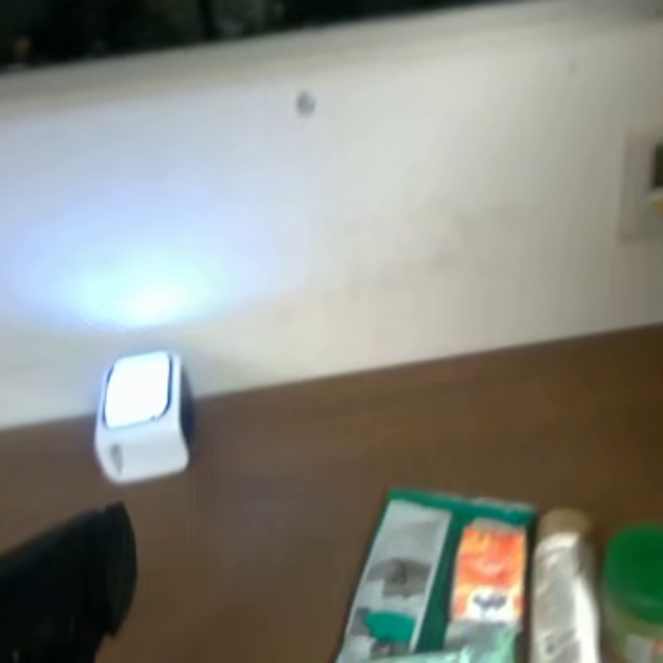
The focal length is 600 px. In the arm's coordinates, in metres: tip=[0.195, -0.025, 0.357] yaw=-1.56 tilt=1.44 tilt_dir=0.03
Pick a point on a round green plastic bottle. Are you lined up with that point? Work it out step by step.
Round green plastic bottle: at (654, 569)
Spot straight below the gripper: below the image
Error right in the image ~ 0.127 m
Error up in the image ~ 0.192 m
Image right, in the arm's axes = (cos(yaw), sin(yaw)) = (cos(-1.56), sin(-1.56)) = (0.011, -1.000)
Image up, in the arm's axes = (-sin(yaw), cos(yaw)) = (1.000, 0.011)
Move = error right * image right + error up * image up = 0.127 * (0.011, -1.000) + 0.192 * (1.000, 0.011) = (0.193, -0.125) m
Target = tip + move = (0.195, -0.025) + (0.193, -0.125) = (0.388, -0.150) m
Length of the move = sqrt(0.193**2 + (-0.125)**2) = 0.230 m
Lined up (within 0.02 m)? 0.230 >= 0.02, so no
